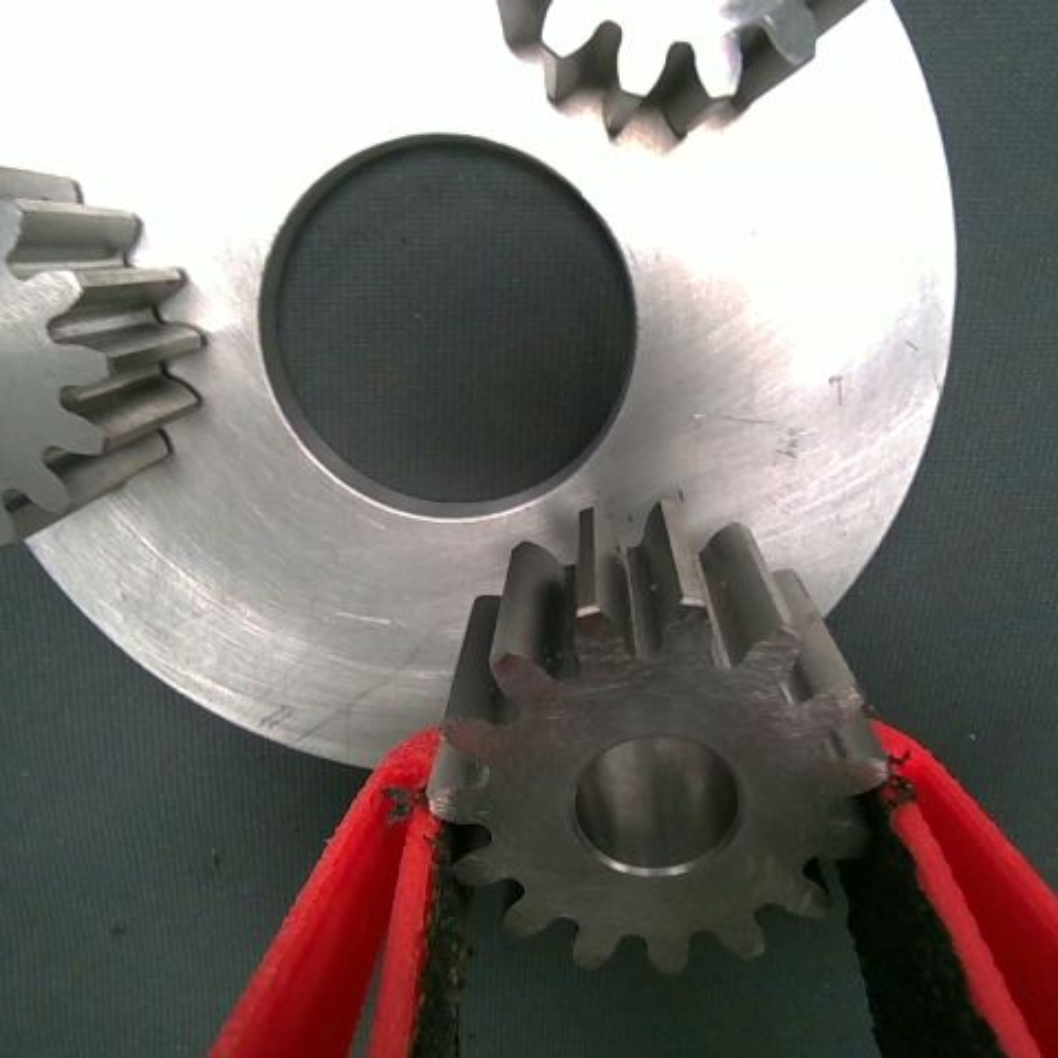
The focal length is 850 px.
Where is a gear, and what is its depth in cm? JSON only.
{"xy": [18, 395], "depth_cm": 9.2}
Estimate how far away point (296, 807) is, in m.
0.149
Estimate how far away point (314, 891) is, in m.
0.070
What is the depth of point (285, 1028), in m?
0.063
